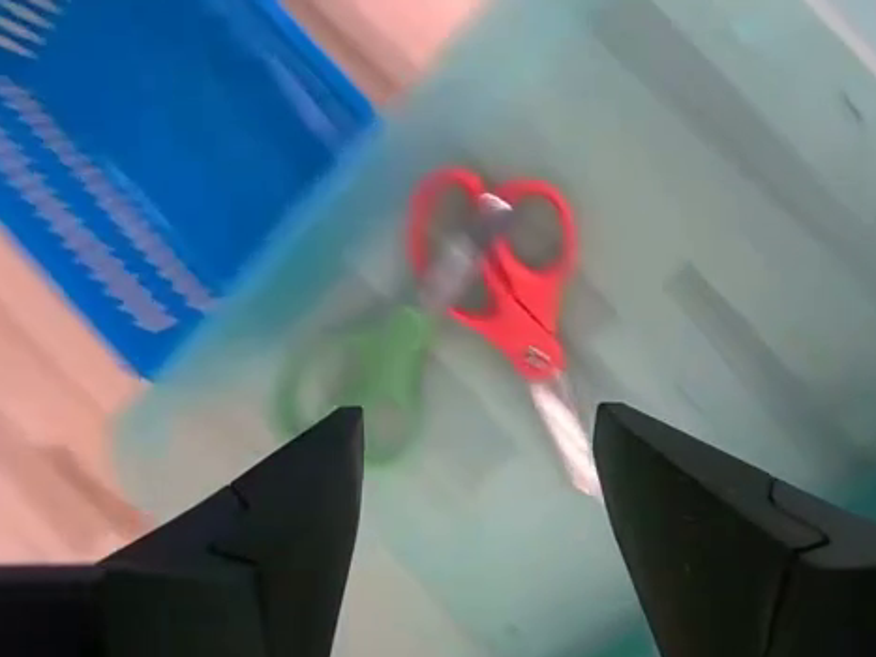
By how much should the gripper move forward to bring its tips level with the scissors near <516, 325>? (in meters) 0.108m
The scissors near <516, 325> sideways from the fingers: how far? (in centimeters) Right 1.8cm
